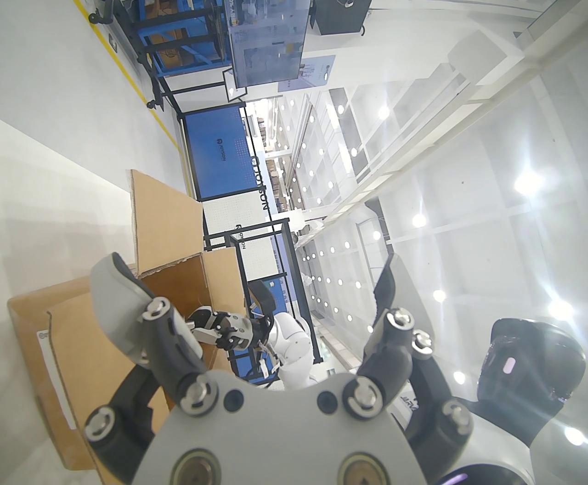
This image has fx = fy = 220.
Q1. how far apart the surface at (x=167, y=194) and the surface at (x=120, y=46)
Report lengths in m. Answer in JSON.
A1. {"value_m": 2.69}

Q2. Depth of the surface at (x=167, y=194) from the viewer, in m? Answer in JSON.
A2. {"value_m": 0.32}

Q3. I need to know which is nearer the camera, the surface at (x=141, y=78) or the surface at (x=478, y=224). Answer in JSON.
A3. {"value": "surface at (x=141, y=78)"}

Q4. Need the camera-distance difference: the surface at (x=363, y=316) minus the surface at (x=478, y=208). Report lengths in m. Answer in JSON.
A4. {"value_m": 2.16}

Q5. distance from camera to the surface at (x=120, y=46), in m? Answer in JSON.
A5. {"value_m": 1.84}

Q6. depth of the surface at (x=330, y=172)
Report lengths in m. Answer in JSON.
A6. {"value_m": 5.82}

